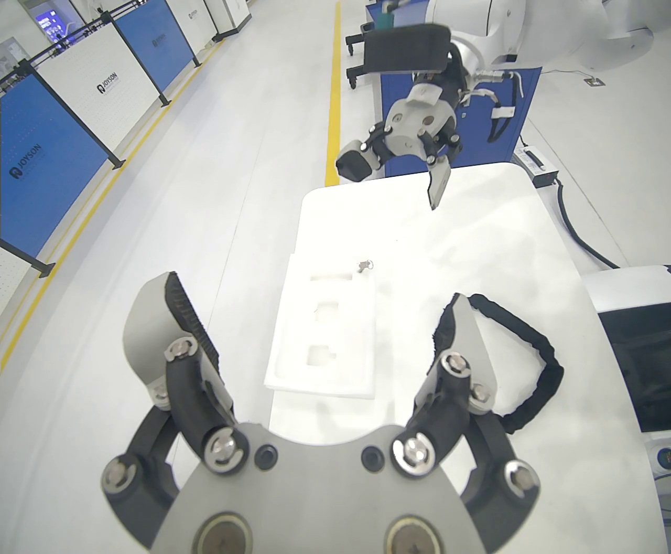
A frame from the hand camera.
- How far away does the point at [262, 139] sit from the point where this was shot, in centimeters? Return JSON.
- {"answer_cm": 219.9}
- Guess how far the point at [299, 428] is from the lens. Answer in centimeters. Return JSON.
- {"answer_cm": 44.2}
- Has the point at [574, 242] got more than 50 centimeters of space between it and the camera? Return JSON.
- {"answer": true}
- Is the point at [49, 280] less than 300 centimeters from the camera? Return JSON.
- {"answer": true}
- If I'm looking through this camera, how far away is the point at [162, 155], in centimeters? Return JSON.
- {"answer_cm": 257.1}
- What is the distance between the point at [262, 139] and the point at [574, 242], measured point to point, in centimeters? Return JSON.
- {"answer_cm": 229.4}
